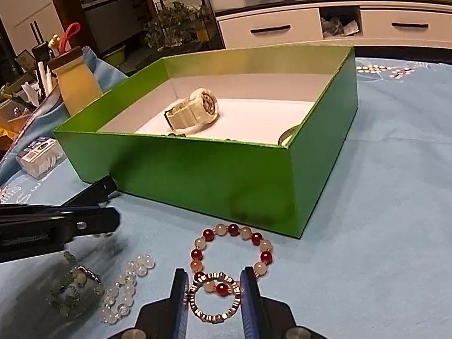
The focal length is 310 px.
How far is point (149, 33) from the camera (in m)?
1.831
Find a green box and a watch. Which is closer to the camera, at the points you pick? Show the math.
Green box: at (264, 186), depth ~ 18.7 cm
Watch: at (200, 108), depth ~ 34.3 cm
Compare the depths: 18.7 < 34.3
Closer to the camera: green box
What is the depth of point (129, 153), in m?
0.245
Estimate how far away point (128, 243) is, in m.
0.246
